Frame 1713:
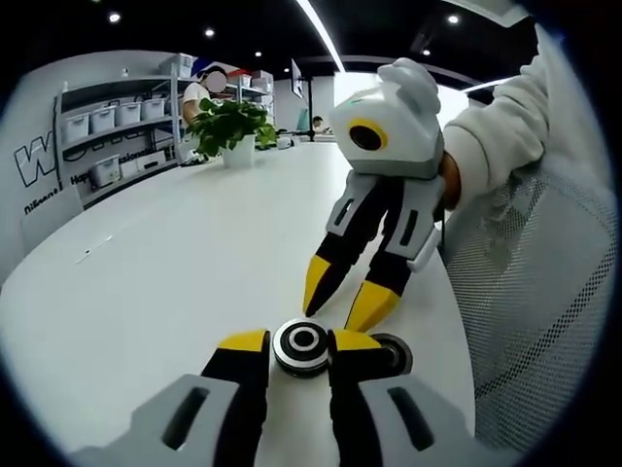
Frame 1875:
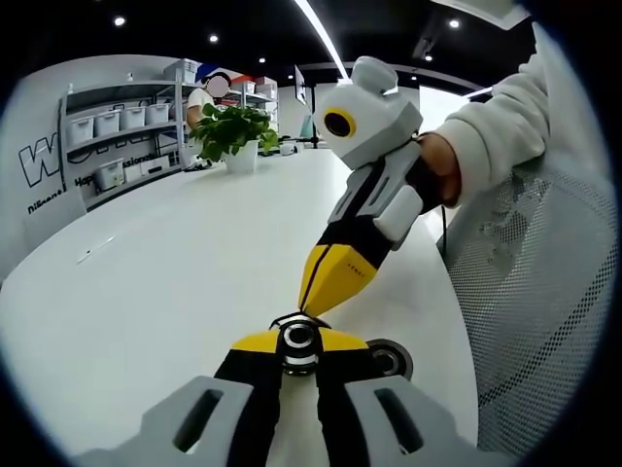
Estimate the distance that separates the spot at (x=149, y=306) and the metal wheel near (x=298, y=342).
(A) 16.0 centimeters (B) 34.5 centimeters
A
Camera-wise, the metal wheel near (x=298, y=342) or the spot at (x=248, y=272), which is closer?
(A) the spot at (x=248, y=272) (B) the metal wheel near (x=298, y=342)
B
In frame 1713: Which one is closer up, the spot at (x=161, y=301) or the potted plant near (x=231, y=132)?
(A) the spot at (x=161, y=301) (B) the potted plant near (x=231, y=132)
A
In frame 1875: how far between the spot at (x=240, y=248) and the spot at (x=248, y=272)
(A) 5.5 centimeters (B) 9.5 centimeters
A
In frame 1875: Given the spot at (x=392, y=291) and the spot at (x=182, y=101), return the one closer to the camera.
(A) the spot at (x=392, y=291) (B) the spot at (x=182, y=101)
A
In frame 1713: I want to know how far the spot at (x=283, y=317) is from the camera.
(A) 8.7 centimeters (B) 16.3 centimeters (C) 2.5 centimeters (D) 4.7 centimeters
B
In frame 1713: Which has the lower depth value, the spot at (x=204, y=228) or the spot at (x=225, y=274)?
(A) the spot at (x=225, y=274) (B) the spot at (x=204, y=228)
A
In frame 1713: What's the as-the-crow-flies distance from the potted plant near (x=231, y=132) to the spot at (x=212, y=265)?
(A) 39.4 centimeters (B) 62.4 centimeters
B
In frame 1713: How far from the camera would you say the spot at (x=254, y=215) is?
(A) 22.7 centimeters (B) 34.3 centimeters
B
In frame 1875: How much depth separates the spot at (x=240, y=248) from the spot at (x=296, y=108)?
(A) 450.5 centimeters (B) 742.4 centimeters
A
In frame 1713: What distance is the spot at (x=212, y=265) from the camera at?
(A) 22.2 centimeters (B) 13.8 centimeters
A
